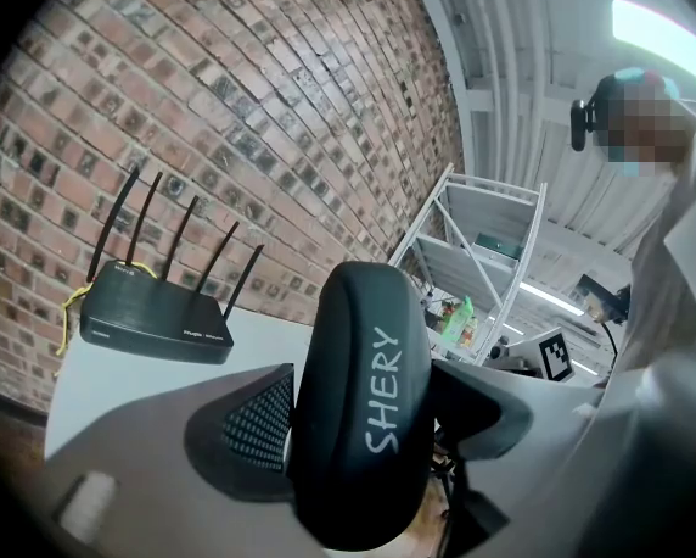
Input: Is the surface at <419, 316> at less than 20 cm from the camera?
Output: yes
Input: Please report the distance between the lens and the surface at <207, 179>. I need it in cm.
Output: 33.0 cm
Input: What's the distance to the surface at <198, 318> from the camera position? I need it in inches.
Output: 11.0 in
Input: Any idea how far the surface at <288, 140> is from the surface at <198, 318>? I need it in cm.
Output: 46.6 cm
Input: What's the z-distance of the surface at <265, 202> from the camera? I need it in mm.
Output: 449 mm
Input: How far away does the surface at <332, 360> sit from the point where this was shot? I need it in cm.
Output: 9.0 cm
